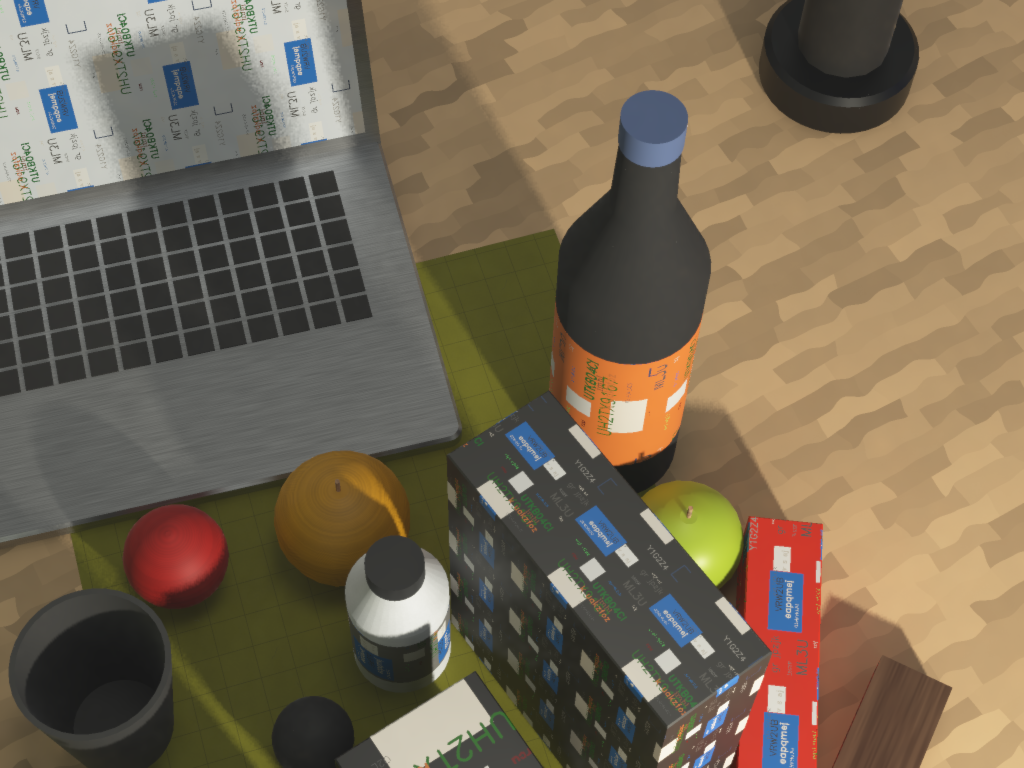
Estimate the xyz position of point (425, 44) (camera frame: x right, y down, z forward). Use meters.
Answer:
(-0.057, -0.225, 1.216)

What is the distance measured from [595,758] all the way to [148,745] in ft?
0.749

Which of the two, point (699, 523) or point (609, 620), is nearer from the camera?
point (609, 620)

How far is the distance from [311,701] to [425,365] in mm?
225

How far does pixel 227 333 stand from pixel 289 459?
0.093m

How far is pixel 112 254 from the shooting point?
43.79 inches

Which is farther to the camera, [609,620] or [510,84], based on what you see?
[510,84]

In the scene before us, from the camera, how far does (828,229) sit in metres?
1.147

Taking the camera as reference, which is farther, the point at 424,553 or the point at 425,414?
the point at 425,414

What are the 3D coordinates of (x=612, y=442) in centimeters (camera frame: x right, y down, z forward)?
(5.4, 3.2, 99.3)

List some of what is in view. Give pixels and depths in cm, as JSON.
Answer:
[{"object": "box", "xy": [592, 603], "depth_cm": 80.2}, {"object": "ball", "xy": [312, 733], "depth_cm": 93.3}]

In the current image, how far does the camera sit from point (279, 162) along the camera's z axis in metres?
1.150

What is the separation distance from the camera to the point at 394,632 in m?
0.921

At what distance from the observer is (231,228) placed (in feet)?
3.685

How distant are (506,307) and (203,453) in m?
0.204

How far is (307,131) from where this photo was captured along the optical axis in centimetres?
114.1

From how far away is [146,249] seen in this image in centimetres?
111.5

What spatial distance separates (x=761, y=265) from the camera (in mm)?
1132
